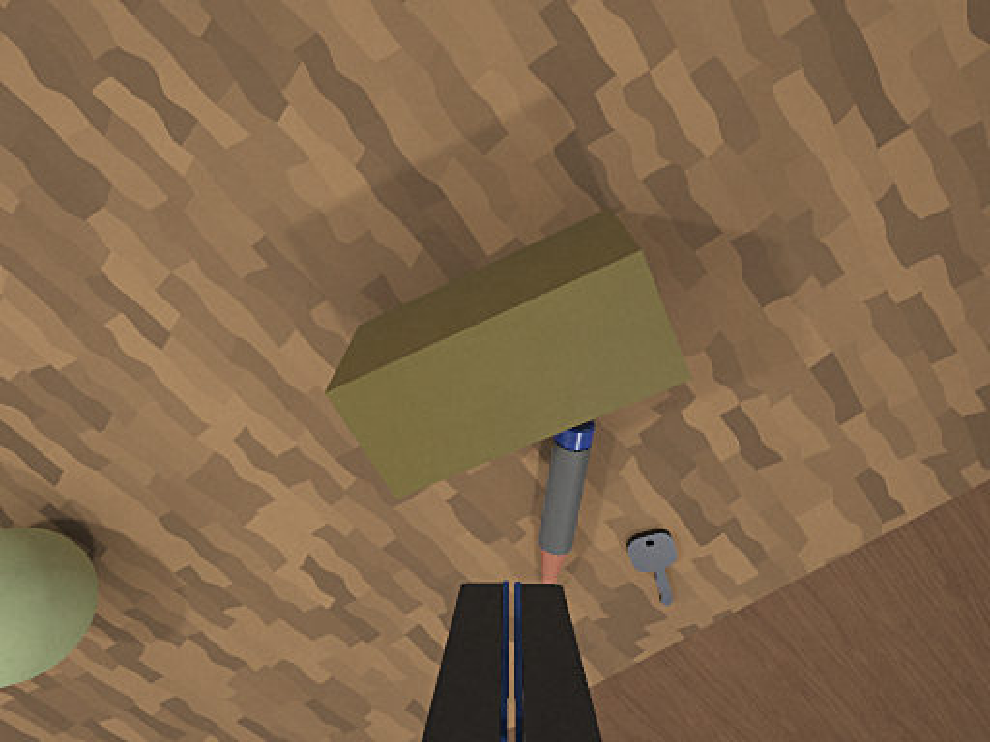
the marker side relative to gripper (left/right):
right
the ball side relative to gripper (left/right):
left
the key side relative to gripper (left/right):
right
